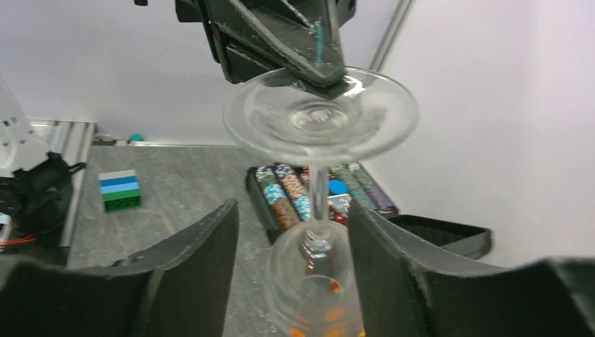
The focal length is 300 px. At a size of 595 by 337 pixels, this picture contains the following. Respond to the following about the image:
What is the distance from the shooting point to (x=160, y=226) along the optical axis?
0.577 meters

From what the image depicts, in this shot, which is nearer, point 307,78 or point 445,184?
point 307,78

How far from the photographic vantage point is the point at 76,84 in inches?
26.44

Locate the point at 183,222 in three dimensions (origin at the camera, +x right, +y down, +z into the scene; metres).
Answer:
(-0.223, 0.104, 0.599)

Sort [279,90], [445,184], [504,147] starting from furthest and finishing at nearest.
[445,184] > [504,147] > [279,90]

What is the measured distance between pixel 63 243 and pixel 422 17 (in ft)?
2.940

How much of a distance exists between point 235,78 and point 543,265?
0.575 ft

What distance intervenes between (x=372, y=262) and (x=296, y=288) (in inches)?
2.58

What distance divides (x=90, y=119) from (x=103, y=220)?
320 mm

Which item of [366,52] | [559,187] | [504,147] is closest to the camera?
[559,187]

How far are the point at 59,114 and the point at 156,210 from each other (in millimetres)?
361

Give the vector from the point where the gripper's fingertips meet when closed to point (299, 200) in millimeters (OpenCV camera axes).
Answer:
(10, 49, 497)

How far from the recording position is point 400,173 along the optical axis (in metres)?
0.820

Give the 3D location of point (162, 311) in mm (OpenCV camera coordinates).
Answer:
(-28, 30, 64)

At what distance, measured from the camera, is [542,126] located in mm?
526

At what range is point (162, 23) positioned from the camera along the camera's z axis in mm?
644

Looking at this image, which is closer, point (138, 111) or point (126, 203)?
point (126, 203)

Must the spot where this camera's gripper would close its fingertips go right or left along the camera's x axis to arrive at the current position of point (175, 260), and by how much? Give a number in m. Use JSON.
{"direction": "left", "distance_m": 0.028}

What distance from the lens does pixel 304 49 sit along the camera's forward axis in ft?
0.437

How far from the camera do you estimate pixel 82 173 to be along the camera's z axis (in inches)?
24.18

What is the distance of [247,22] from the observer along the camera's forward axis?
14.1 cm

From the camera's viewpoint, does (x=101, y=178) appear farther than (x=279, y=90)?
Yes

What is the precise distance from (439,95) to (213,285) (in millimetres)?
739

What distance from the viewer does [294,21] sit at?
0.484 feet

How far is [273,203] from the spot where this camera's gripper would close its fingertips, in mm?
482

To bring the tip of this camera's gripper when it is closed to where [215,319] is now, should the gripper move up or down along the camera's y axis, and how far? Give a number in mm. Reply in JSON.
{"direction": "down", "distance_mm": 35}

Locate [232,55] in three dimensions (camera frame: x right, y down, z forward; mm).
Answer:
(-35, -63, 168)
